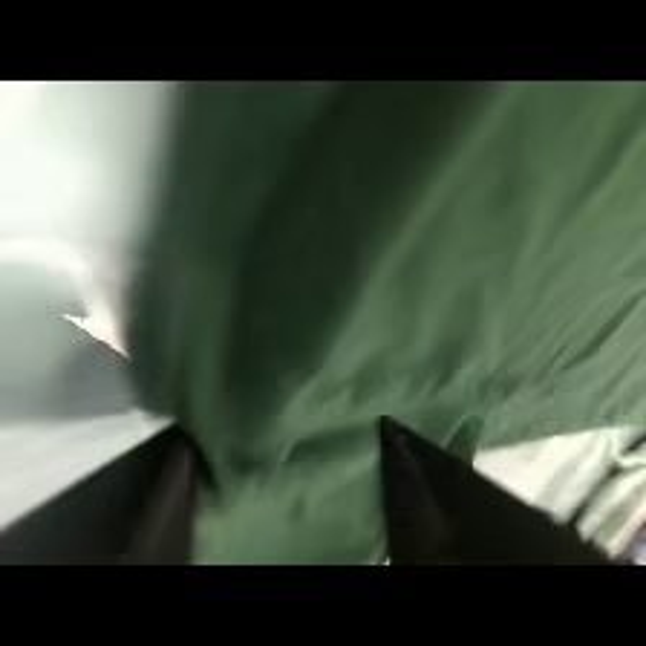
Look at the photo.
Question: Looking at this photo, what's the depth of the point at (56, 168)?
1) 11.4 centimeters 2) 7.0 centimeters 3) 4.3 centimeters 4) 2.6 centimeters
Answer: 1

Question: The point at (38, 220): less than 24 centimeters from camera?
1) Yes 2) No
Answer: 1

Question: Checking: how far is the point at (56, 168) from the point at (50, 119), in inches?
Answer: 0.3 inches.

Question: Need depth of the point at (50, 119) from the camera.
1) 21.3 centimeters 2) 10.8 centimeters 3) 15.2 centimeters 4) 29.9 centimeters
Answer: 2

